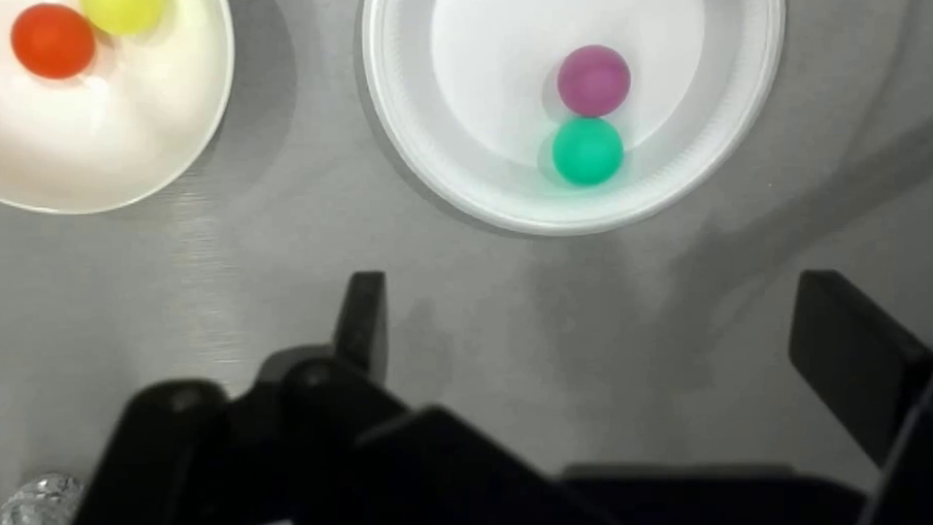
Query: Judging by the image, how wide do you think the green ball at 586,144 is in cm?
Result: 3.8
Query: The purple ball at 590,77 width in cm?
Result: 3.8
